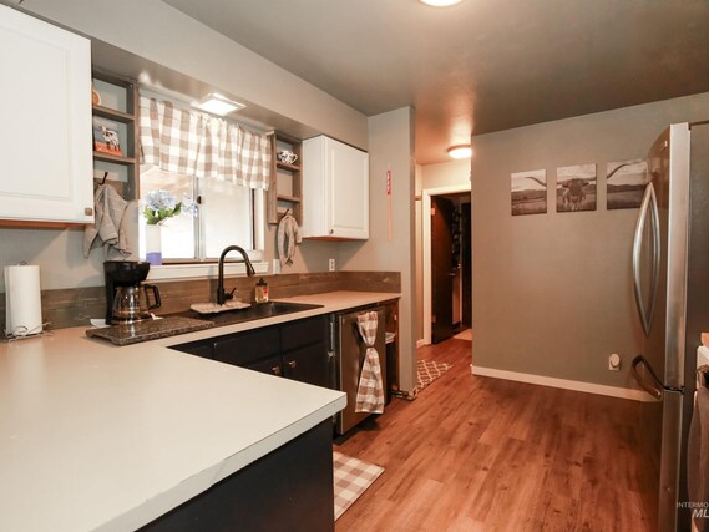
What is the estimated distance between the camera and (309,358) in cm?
203

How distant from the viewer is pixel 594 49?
2.15 m

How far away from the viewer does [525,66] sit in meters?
2.33

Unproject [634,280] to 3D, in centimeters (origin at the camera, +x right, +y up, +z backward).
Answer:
(154, -8, -201)

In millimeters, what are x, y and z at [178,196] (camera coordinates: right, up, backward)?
(-1099, 435, -2120)

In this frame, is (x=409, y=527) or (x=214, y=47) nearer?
(x=409, y=527)

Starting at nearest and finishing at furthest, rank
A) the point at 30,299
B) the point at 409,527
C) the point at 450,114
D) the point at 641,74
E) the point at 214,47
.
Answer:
the point at 30,299
the point at 409,527
the point at 214,47
the point at 641,74
the point at 450,114

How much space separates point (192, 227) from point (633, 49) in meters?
2.90

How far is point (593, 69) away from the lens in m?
2.38

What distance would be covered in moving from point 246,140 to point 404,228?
1.40 meters

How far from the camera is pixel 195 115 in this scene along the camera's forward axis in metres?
2.05

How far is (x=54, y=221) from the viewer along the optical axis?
127cm

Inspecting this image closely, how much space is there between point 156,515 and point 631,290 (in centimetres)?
356

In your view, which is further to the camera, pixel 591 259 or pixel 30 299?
pixel 591 259

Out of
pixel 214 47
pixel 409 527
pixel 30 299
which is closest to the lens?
pixel 30 299

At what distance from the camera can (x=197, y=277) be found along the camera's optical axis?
2.09m

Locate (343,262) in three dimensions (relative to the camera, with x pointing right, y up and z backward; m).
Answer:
(-0.11, 0.03, -3.23)

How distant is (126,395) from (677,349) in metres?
1.94

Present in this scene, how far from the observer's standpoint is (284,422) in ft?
2.15

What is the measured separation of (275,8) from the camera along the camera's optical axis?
1.69 metres

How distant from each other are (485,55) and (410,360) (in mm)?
2233

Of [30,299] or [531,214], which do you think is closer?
[30,299]

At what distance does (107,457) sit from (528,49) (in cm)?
267
